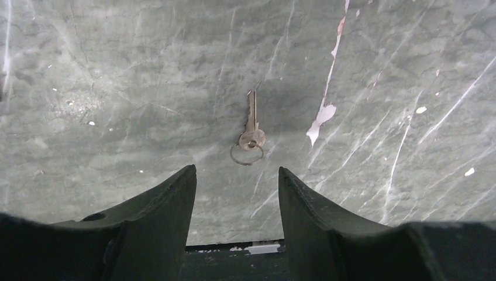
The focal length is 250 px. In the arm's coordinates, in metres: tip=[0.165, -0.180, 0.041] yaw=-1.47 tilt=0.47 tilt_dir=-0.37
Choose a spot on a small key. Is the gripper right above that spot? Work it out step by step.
Small key: pixel (252, 139)
Going straight down, the gripper lands at: (228, 145)
Offset right in the picture ≈ 0.017 m
Offset up in the picture ≈ 0.003 m
Picture right, in the arm's axes = (cos(yaw), sin(yaw)) = (cos(-1.47), sin(-1.47)) = (0.101, -0.995)
Picture up, in the arm's axes = (-sin(yaw), cos(yaw)) = (0.995, 0.101)
Move = offset right × picture right + offset up × picture up = 0.017 × (0.101, -0.995) + 0.003 × (0.995, 0.101) = (0.005, -0.017) m
Target = tip + move = (0.165, -0.180) + (0.005, -0.017) = (0.170, -0.197) m
Length of the move = √(0.005² + (-0.017)²) = 0.018 m
Lined up (within 0.02 m)? 0.018 < 0.02, so yes
